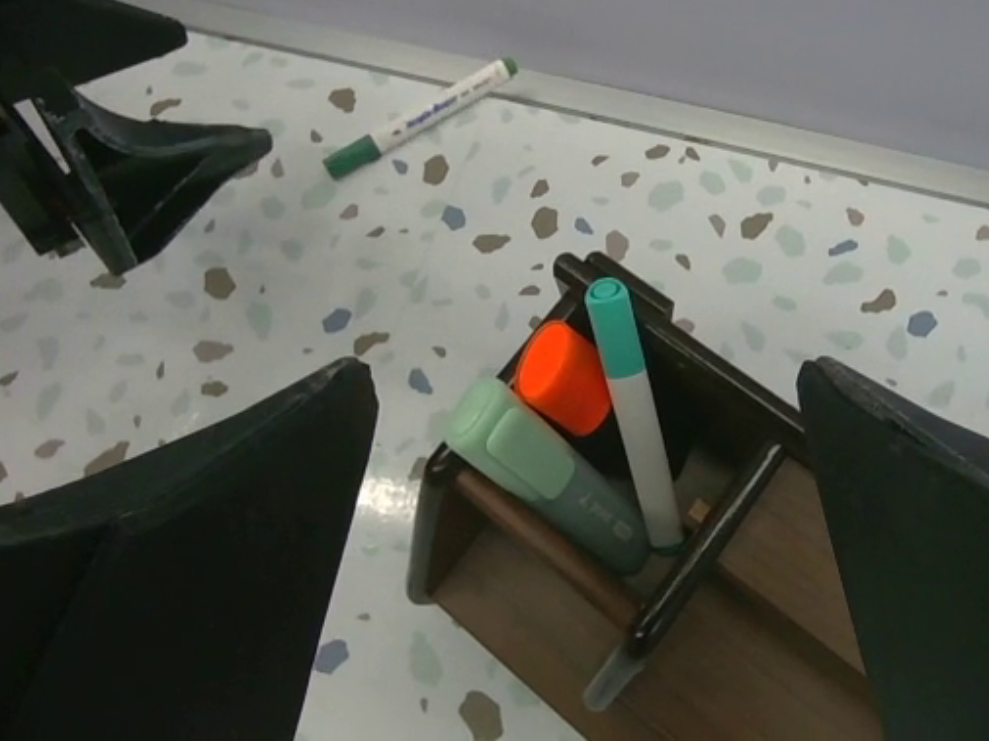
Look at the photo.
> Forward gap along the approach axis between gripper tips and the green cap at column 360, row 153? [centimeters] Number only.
24.8
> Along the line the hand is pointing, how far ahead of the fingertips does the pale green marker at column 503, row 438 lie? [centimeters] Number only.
2.1
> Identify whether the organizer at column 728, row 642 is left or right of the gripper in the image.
right
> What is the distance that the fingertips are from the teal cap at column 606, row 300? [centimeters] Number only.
7.1
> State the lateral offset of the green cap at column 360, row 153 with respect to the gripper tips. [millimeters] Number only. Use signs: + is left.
127
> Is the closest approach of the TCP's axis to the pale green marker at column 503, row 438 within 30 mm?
No
